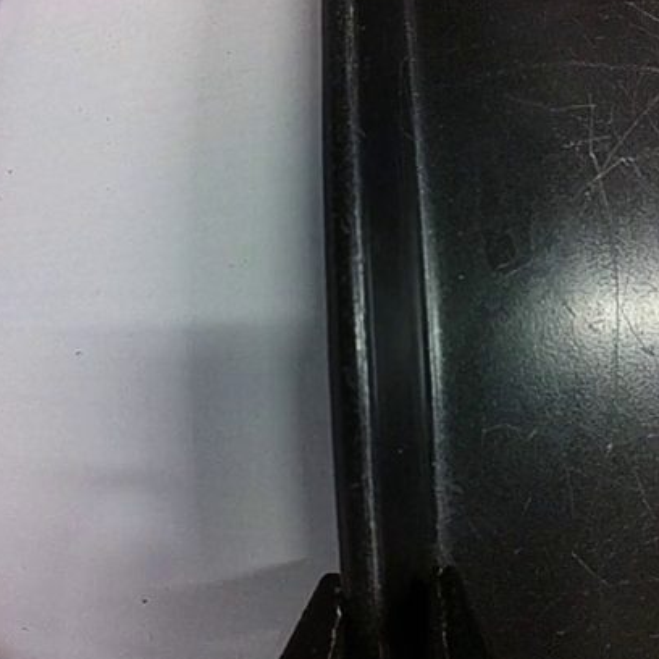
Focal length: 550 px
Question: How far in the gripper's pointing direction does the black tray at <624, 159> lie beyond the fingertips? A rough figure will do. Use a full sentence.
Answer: The gripper's remaining advance to be level with the black tray at <624, 159> is 4 centimeters.

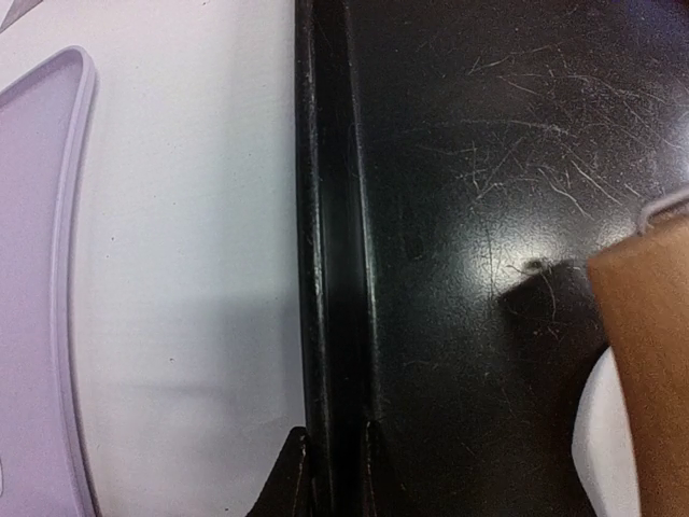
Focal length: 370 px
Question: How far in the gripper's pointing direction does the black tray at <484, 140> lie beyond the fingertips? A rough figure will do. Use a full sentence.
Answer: The gripper's remaining advance to be level with the black tray at <484, 140> is 5 centimeters.

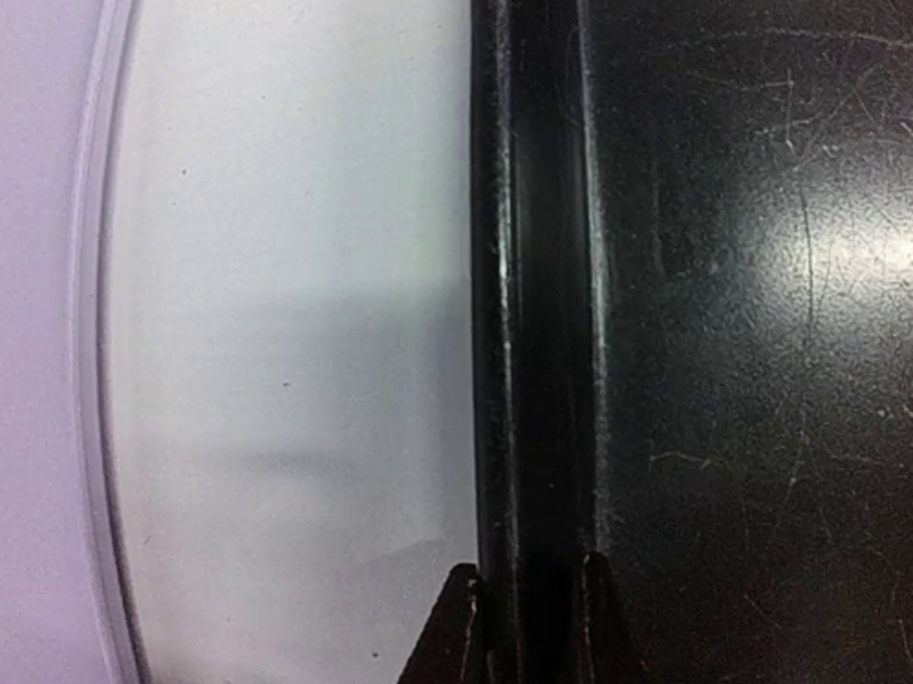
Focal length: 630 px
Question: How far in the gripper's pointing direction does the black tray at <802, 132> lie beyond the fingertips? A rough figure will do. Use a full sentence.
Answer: The gripper's remaining advance to be level with the black tray at <802, 132> is 4 centimeters.

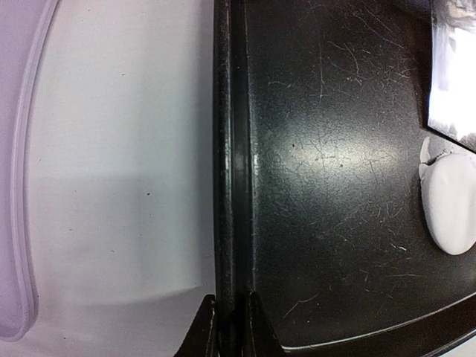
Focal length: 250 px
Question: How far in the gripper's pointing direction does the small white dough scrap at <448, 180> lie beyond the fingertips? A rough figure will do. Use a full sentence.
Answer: The gripper's remaining advance to be level with the small white dough scrap at <448, 180> is 3 centimeters.

